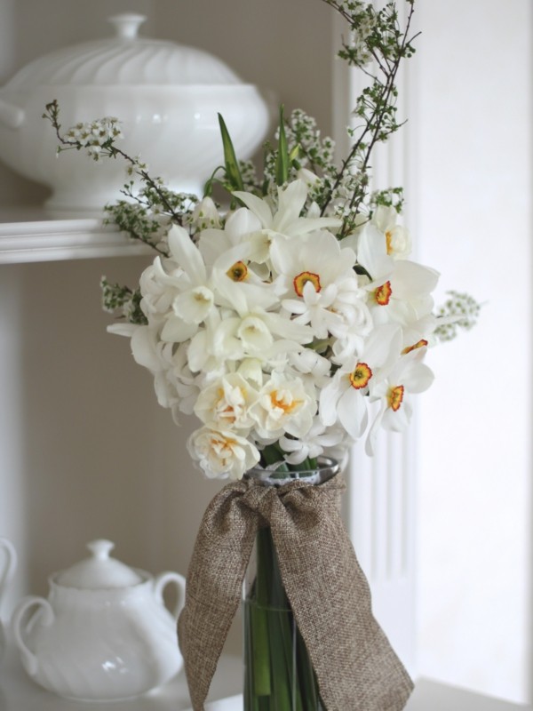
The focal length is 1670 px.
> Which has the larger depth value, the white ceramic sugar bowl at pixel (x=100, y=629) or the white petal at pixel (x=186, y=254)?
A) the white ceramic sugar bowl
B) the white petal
A
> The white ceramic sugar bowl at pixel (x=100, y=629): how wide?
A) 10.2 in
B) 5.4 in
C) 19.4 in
B
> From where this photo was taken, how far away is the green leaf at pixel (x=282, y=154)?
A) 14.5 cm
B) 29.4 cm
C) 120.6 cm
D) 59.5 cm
C
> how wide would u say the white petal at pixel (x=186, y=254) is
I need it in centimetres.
1.6 cm
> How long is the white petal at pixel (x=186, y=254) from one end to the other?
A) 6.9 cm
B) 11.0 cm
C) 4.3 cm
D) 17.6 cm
C
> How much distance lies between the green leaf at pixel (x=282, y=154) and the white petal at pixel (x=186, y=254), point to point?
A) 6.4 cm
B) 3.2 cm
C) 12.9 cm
C
